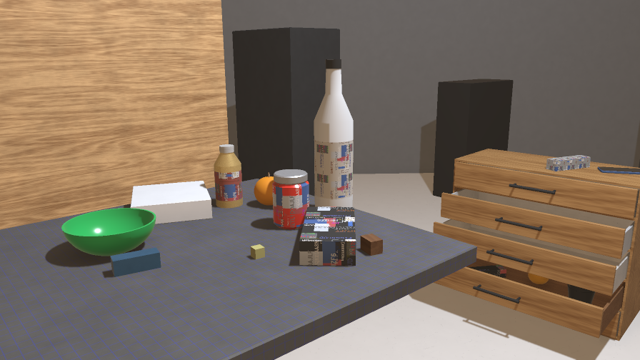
Measured point to point, the box near (173, 201) and the block near (135, 261) are 24.2 centimetres apart.
Checking pixel (217, 165) against the block near (135, 261), the one with less depth is the block near (135, 261).
Looking through the camera, the box near (173, 201) is about 97.8 centimetres away.
Seen from the camera, pixel (28, 292) lies at a depth of 69.4 centimetres.
In this image, the depth of the bottle near (333, 144) is roughly 95.5 centimetres.
